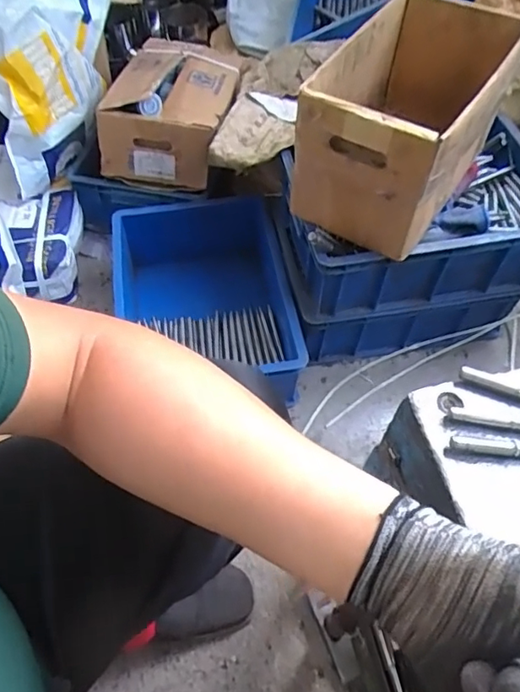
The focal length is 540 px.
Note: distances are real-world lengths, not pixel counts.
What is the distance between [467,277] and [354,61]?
1.196 feet

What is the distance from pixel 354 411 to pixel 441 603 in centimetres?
69.8

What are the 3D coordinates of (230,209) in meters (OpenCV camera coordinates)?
(-0.058, -0.257, 1.012)

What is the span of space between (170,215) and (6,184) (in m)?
0.395

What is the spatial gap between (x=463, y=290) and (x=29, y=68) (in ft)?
2.765

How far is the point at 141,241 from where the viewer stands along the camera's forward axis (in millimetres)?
1071

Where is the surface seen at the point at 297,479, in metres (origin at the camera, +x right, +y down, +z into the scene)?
(0.021, 0.077, 0.317)

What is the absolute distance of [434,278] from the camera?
0.859 meters

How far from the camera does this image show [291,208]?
2.668ft

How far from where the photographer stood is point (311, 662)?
752 mm

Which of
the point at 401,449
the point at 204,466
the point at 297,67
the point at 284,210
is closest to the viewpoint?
the point at 204,466

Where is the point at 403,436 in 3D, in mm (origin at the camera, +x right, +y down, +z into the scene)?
(131, 82, 510)

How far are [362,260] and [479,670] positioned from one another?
583 millimetres

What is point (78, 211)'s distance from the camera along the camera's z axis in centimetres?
104.0

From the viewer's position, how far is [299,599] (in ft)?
2.608

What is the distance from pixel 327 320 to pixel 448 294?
0.200 metres

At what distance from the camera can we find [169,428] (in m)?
0.332

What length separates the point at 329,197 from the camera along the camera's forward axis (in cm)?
76.5

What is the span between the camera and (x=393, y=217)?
0.725m

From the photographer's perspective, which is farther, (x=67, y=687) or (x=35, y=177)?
(x=35, y=177)

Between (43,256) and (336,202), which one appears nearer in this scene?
(336,202)

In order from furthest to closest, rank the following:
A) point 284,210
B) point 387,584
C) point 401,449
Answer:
point 284,210
point 401,449
point 387,584

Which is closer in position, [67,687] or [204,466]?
[204,466]
